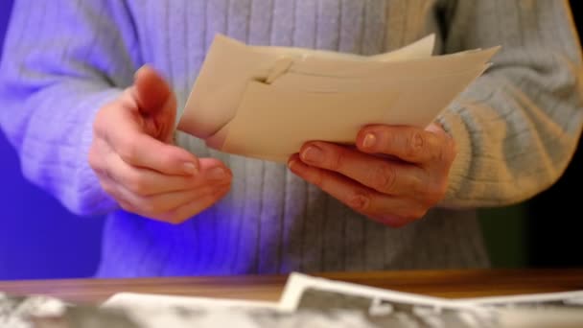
29 cm — is the cream envelope at (316, 94) closer than that to the camera?
1) Yes 2) No
2)
Next: the point at (87, 103) or the point at (427, 83), which is closer to the camera?
1) the point at (87, 103) 2) the point at (427, 83)
2)
Work out how far the point at (127, 43) is from the camera's viewpoint.
1) 38.4 cm 2) 79.0 cm
2)
What distance separates the point at (340, 244) from the camera?
1) 76.5 cm 2) 123.0 cm
1)
Let me check the distance from the point at (127, 43) to the cream envelope at (316, 94).
1) 25.5 cm 2) 52.6 cm 3) 36.6 cm
1)
The point at (87, 103) to the point at (427, 83), how far?
1) 41.2 cm 2) 23.7 cm
2)
